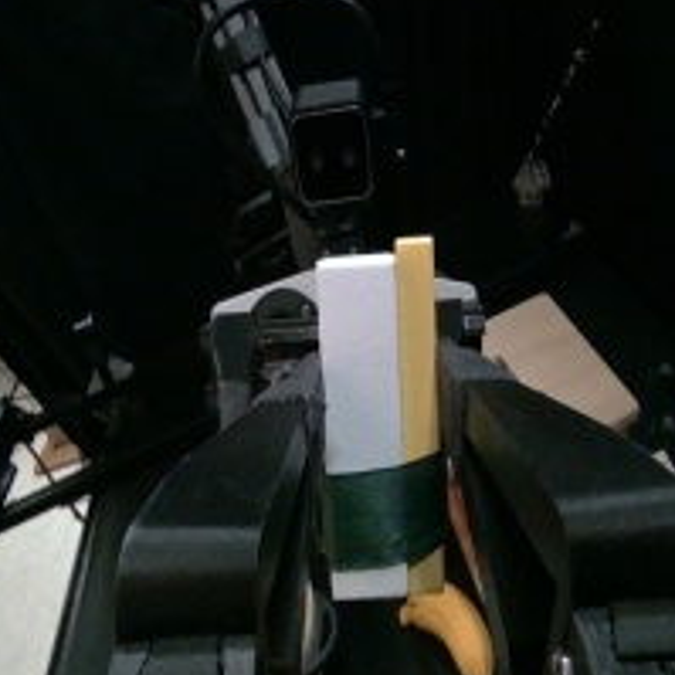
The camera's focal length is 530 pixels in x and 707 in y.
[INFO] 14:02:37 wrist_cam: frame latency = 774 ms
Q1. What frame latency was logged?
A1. 774 ms

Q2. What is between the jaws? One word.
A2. Blocks

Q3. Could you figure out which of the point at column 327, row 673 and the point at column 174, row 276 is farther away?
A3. The point at column 174, row 276

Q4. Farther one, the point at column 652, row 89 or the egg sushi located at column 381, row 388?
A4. The point at column 652, row 89

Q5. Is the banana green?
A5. No, the banana is yellow.

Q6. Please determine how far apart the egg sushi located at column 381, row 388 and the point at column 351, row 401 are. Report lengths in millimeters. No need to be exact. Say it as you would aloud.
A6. Eight millimetres

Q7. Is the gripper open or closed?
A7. Partly closed, on an object

